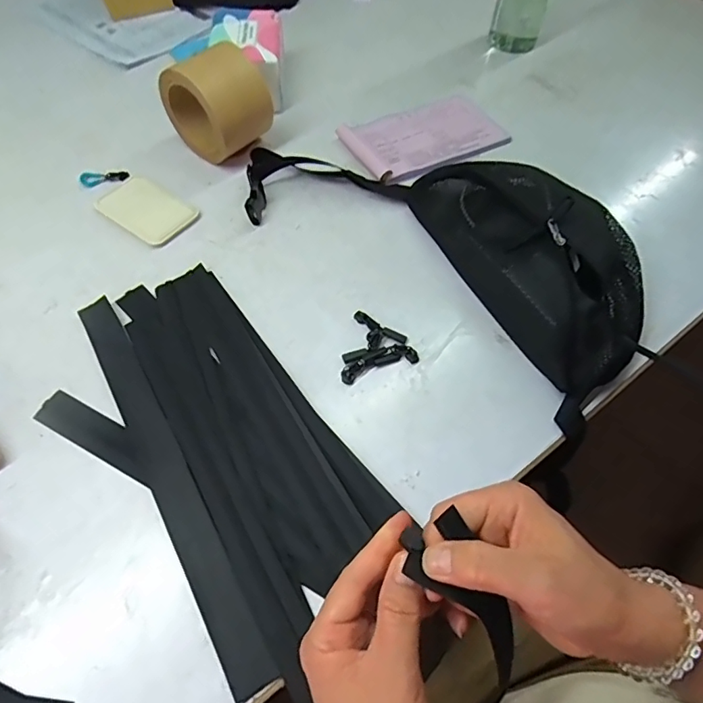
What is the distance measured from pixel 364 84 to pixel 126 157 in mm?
393

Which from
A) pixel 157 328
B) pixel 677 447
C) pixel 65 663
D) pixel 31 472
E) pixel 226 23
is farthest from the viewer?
pixel 677 447

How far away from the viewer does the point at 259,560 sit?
36.2cm

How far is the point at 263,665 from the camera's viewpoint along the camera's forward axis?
330 mm

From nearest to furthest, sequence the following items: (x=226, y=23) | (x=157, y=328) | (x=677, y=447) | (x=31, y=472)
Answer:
1. (x=31, y=472)
2. (x=157, y=328)
3. (x=226, y=23)
4. (x=677, y=447)

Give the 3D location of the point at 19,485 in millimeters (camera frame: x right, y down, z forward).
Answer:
(-258, 104, 390)

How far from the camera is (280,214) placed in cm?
55.1

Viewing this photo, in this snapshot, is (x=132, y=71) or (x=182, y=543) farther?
(x=132, y=71)

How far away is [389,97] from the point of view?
0.779 metres

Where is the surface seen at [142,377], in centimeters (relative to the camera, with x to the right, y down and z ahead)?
(-18.3, 2.3, 43.9)

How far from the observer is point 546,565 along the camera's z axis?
24.0 centimetres

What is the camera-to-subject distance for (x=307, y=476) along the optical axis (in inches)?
15.52

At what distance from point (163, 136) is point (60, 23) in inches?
13.85

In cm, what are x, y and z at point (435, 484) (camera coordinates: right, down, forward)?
(6.6, 10.4, 39.4)

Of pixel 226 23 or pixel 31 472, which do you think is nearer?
pixel 31 472

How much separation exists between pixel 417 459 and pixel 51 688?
290 millimetres

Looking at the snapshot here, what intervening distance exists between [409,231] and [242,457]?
293 mm

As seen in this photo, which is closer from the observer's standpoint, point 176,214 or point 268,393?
point 268,393

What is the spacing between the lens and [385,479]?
39.6 cm

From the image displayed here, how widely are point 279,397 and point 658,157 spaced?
0.585m

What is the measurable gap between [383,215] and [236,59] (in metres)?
0.225

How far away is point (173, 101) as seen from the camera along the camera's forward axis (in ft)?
1.830

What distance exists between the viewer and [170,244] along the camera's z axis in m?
0.524
